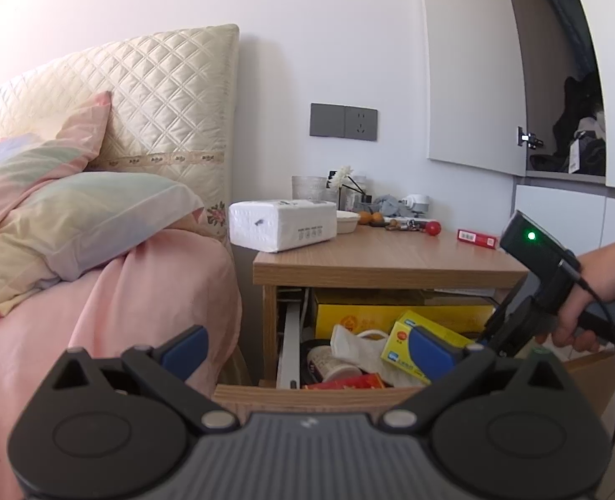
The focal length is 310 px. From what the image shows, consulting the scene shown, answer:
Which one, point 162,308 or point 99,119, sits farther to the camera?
point 99,119

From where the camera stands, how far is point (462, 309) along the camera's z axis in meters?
0.39

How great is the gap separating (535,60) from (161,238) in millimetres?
1157

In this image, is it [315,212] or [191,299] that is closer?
[191,299]

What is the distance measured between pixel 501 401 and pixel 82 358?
0.383ft

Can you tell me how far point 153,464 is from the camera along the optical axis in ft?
0.13

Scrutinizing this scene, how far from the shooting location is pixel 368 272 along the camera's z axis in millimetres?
331

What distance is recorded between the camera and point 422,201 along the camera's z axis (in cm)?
71.0

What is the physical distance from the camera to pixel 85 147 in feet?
1.52

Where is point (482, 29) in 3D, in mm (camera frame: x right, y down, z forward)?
(519, -662, 634)

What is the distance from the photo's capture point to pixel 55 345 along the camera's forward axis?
6.18 inches

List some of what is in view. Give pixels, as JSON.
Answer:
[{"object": "open drawer", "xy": [314, 392]}]

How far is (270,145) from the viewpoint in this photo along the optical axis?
720 mm

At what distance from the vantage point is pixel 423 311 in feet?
1.24

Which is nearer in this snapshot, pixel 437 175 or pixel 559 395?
pixel 559 395

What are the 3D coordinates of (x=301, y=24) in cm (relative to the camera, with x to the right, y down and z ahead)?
(-1.8, -58.3, 64.6)

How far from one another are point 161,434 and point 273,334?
0.32 meters

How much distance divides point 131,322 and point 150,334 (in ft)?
0.07
